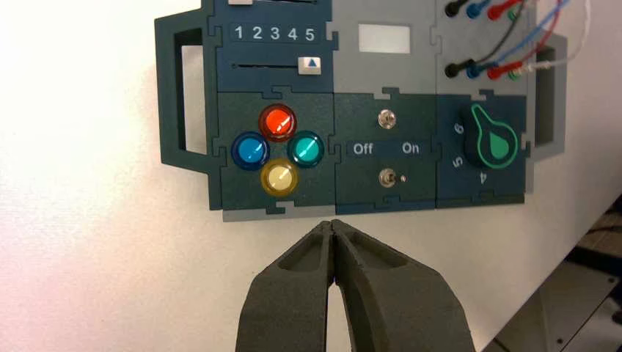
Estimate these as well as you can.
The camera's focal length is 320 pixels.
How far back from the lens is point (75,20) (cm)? 31.8 cm
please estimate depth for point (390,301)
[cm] 7.3 cm
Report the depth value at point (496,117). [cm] 31.0 cm
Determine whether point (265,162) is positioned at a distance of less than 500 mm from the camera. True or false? True
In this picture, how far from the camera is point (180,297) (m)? 0.352 m
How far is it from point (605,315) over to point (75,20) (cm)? 89.1 cm
